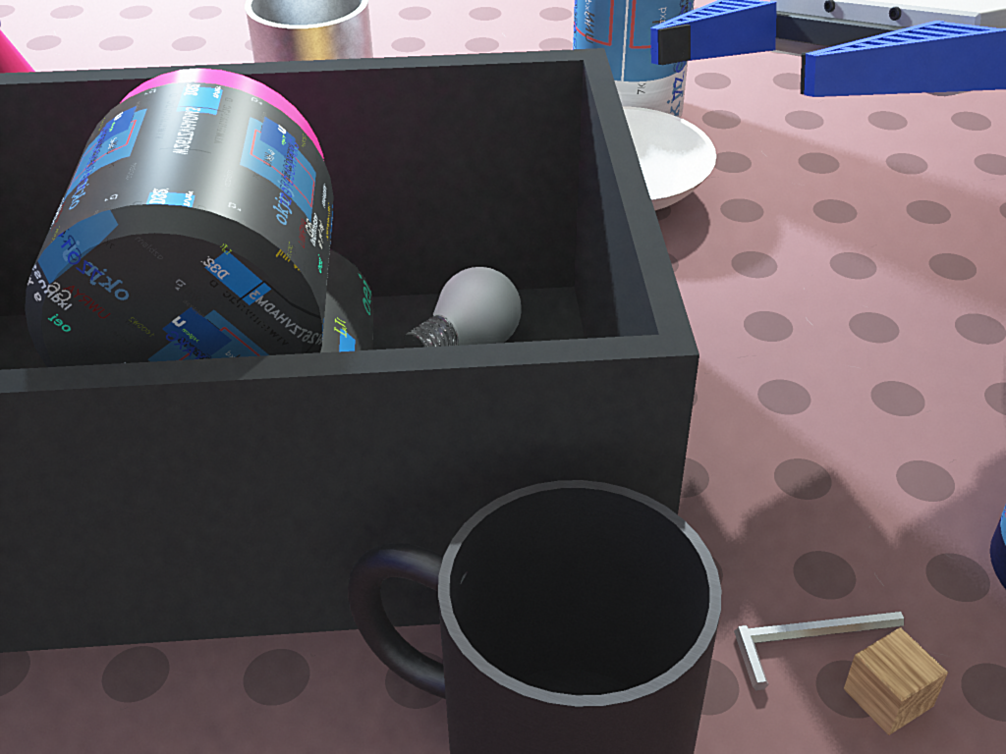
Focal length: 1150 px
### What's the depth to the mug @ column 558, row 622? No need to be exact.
37 centimetres

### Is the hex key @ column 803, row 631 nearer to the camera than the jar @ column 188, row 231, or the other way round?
The jar

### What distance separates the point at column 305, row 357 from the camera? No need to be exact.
33 centimetres

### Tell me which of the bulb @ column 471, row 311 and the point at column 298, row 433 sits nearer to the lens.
The point at column 298, row 433

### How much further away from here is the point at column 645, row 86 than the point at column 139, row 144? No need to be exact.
28 centimetres

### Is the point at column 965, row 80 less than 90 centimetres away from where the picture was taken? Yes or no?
Yes

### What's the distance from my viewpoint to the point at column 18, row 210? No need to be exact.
50 centimetres

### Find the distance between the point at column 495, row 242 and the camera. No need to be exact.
53 centimetres

